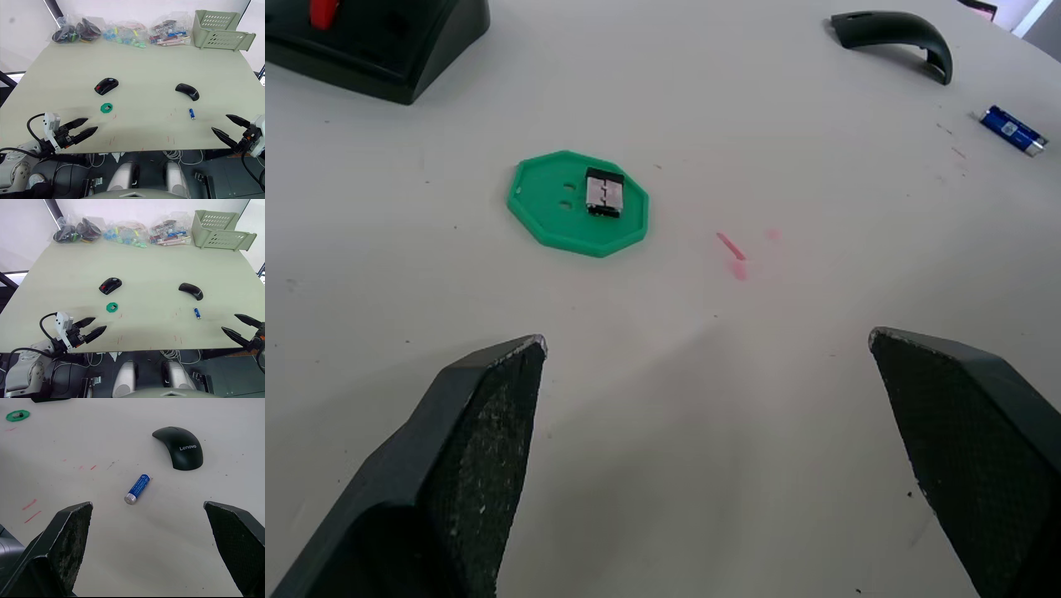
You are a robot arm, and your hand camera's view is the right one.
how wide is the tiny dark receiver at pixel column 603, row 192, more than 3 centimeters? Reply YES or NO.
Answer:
NO.
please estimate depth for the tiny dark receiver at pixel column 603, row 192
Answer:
15.9 centimeters.
